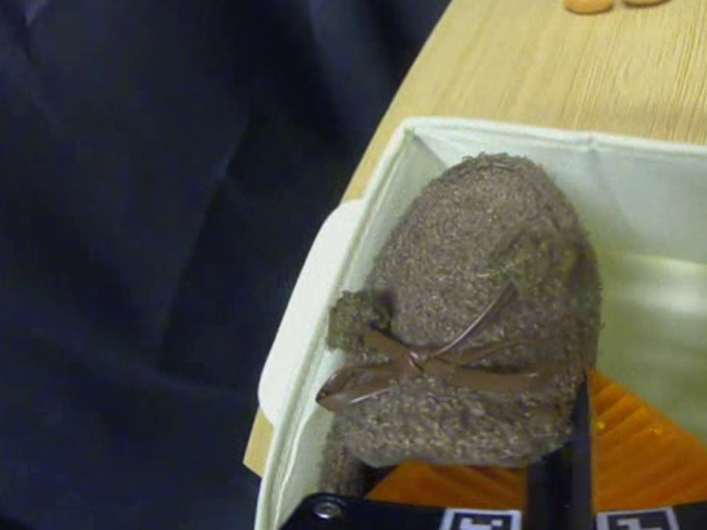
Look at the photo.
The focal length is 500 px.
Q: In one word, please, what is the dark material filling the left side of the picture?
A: Fabric
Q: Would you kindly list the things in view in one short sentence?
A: A fuzzy brown item with a ribbon bow is in a pale bin on a wooden table, with orange and black gripper fingers, a dark cloth and two small orange-brown objects also in view.
Q: the brown fuzzy shoe located at [473, 307] or the spot at [487, 85] nearer to camera
A: The brown fuzzy shoe located at [473, 307]
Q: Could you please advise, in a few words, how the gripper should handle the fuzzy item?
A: Grip it gently but securely.
